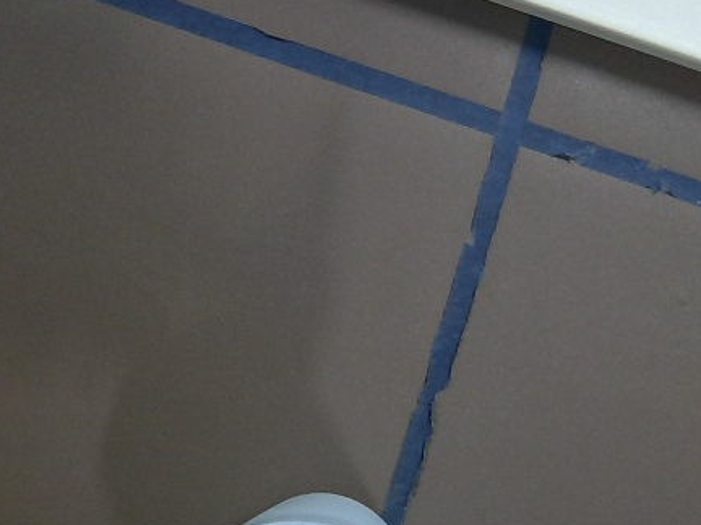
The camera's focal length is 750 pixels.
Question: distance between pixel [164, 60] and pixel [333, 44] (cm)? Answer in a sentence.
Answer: I get 6.1 cm.

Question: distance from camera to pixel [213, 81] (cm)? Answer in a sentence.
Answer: I'd say 27.1 cm.

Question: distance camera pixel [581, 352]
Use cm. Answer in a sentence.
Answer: It's about 27.7 cm away.

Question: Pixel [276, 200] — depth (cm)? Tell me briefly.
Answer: 26.9 cm, roughly.

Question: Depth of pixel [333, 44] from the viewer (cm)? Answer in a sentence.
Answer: I'd estimate 27.9 cm.

